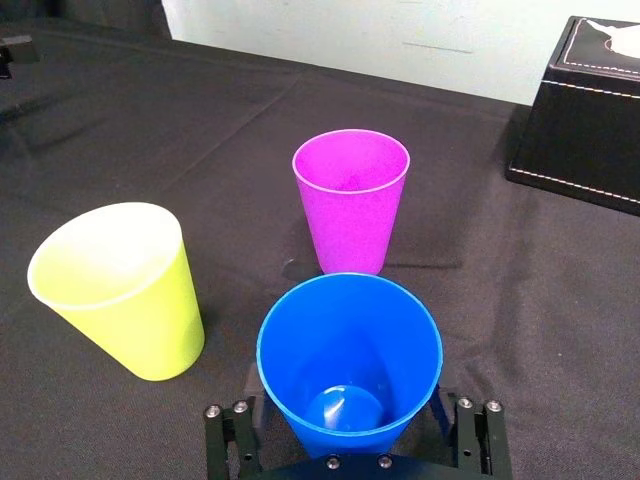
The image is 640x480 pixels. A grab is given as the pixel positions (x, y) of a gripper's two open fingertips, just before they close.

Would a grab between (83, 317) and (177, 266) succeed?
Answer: No

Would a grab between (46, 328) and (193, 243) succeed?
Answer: Yes

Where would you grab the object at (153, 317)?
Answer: [[38, 340], [211, 249]]

